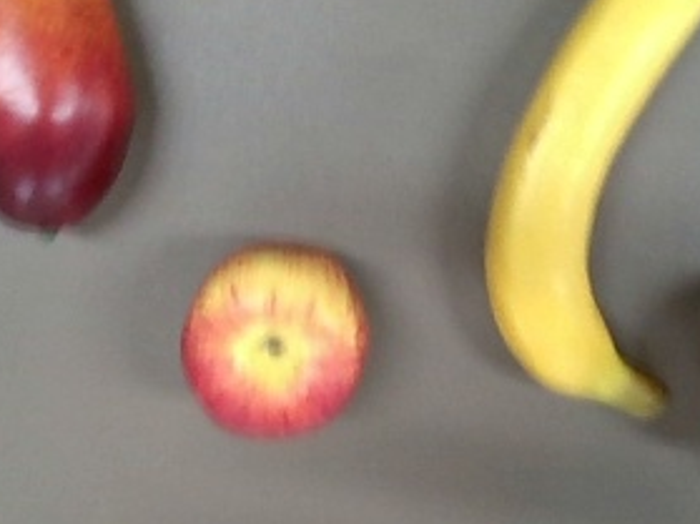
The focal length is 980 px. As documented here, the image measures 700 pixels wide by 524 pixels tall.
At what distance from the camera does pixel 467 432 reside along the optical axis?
421mm

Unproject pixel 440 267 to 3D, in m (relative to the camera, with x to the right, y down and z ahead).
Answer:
(0.037, 0.003, 0.410)

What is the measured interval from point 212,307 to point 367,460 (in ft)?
0.380

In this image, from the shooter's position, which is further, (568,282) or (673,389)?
(673,389)

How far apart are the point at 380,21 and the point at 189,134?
0.088 metres

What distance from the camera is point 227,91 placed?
0.399m

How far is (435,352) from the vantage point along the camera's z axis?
416 millimetres

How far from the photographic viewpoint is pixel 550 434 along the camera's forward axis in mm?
421

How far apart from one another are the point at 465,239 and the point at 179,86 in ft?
0.432

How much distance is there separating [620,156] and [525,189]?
5.9 cm

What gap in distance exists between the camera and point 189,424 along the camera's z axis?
0.420 m

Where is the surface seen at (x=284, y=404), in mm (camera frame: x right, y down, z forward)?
(-24, 53, 353)

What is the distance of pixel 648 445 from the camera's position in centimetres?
42.2

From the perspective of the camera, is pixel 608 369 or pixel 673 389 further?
pixel 673 389

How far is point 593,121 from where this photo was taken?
1.191 ft

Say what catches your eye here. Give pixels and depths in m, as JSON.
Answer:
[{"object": "apple", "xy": [277, 342], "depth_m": 0.349}, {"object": "banana", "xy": [583, 169], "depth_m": 0.365}]

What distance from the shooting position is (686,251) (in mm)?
409

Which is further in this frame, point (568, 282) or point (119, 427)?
point (119, 427)
